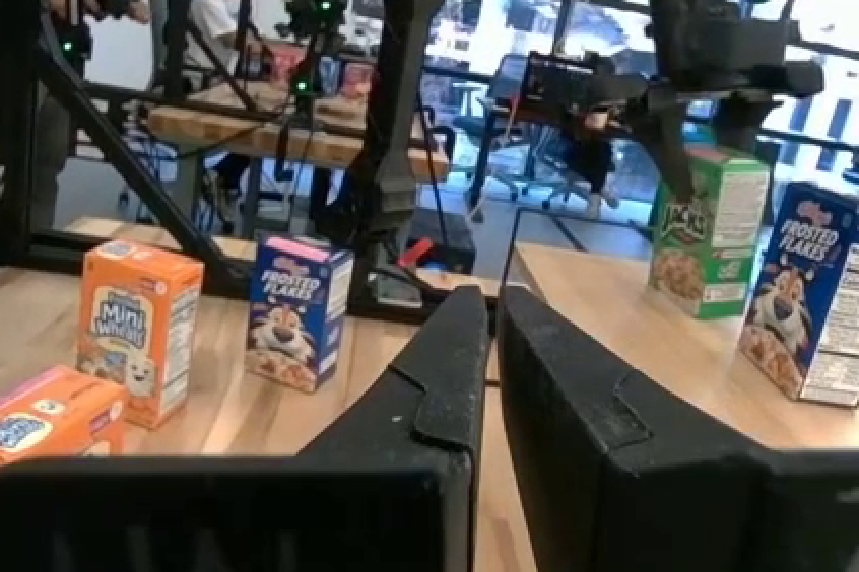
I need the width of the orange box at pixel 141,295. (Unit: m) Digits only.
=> 0.080
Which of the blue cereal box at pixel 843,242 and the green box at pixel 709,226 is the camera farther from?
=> green box
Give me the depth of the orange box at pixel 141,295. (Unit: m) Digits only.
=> 0.466
